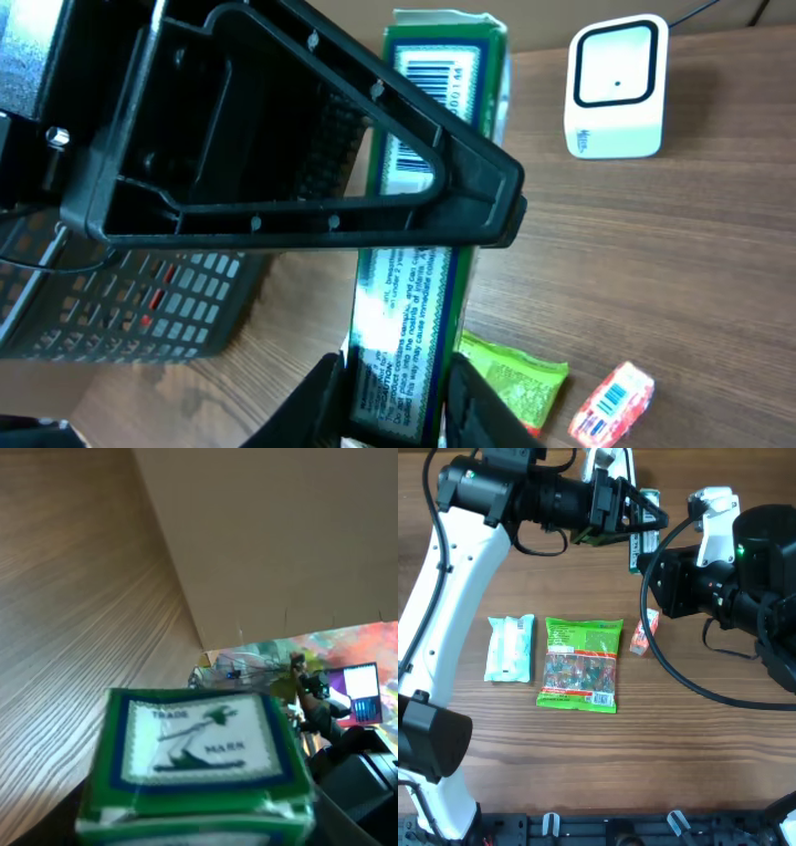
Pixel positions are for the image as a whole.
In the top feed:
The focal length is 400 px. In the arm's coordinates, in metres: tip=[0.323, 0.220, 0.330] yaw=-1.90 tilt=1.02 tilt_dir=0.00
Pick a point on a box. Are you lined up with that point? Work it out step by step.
Box: pixel (410, 286)
Where the gripper would land if lowered straight down: (393, 371)
Gap right in the image ≈ 0.013 m
Gap up in the image ≈ 0.014 m
Image right, in the arm's axes = (cos(yaw), sin(yaw)) = (cos(-1.90), sin(-1.90)) = (-0.323, -0.946)
Image up, in the arm's axes = (-sin(yaw), cos(yaw)) = (0.946, -0.323)
Move = gap right × image right + gap up × image up = 0.013 × (-0.323, -0.946) + 0.014 × (0.946, -0.323) = (0.009, -0.017) m
Goal = tip + move = (0.323, 0.220) + (0.009, -0.017) = (0.332, 0.203) m
Distance to move = √(0.009² + (-0.017)²) = 0.019 m
Lined up (within 0.02 m)? 0.019 < 0.02, so yes
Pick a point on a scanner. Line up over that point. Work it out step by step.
Scanner: pixel (612, 86)
Where the gripper would land if lowered straight down: (393, 371)
Gap right in the image ≈ 0.104 m
Gap up in the image ≈ 0.301 m
Image right, in the arm's axes = (cos(yaw), sin(yaw)) = (cos(-1.90), sin(-1.90)) = (-0.323, -0.946)
Image up, in the arm's axes = (-sin(yaw), cos(yaw)) = (0.946, -0.323)
Move = gap right × image right + gap up × image up = 0.104 × (-0.323, -0.946) + 0.301 × (0.946, -0.323) = (0.251, -0.196) m
Goal = tip + move = (0.323, 0.220) + (0.251, -0.196) = (0.574, 0.024) m
Distance to move = √(0.251² + (-0.196)²) = 0.318 m
Lined up before moving (within 0.02 m)? 0.318 ≥ 0.02, so no
